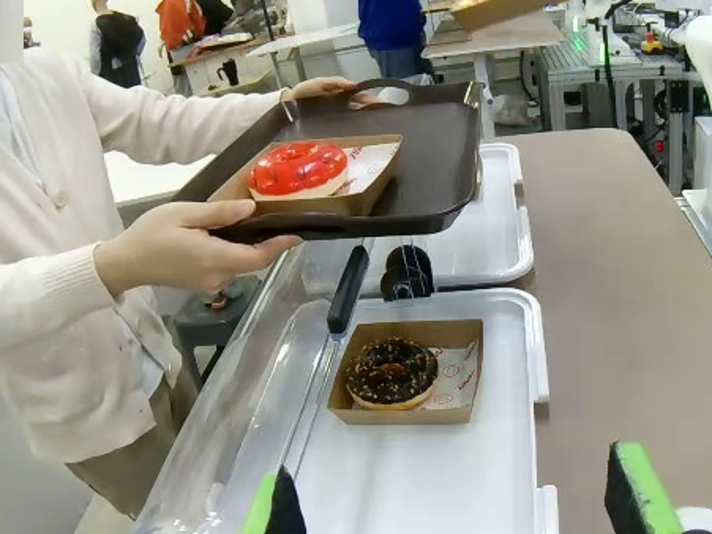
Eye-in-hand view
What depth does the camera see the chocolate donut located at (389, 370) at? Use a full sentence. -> The camera is separated from the chocolate donut located at (389, 370) by 22.1 inches.
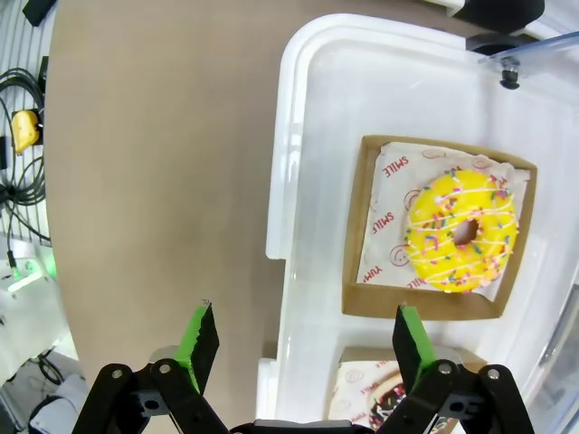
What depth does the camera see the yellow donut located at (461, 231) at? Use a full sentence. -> The camera is separated from the yellow donut located at (461, 231) by 8.9 inches.
